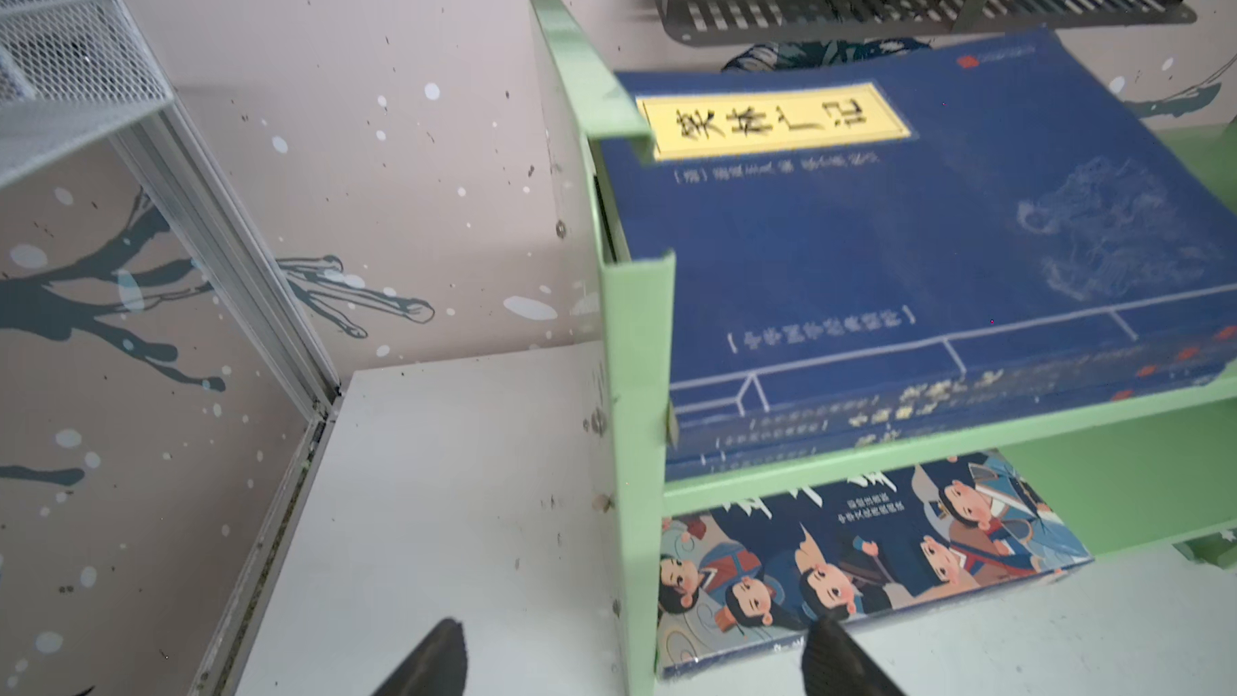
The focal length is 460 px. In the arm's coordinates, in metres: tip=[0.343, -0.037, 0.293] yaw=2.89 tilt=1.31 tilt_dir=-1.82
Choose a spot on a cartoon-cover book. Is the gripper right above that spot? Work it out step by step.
Cartoon-cover book: pixel (864, 563)
Spot straight below the gripper: below the image
Error right in the image: about 0.122 m
Error up in the image: about 0.081 m
Image right, in the arm's axes = (cos(yaw), sin(yaw)) = (cos(2.89), sin(2.89)) = (-0.969, 0.249)
Image up, in the arm's axes = (-sin(yaw), cos(yaw)) = (-0.249, -0.969)
Move = error right * image right + error up * image up = 0.122 * (-0.969, 0.249) + 0.081 * (-0.249, -0.969) = (-0.138, -0.048) m
Target = tip + move = (0.343, -0.037) + (-0.138, -0.048) = (0.205, -0.085) m
Distance to move = sqrt((-0.138)^2 + (-0.048)^2) = 0.146 m
Lined up (within 0.02 m)? 0.146 >= 0.02, so no
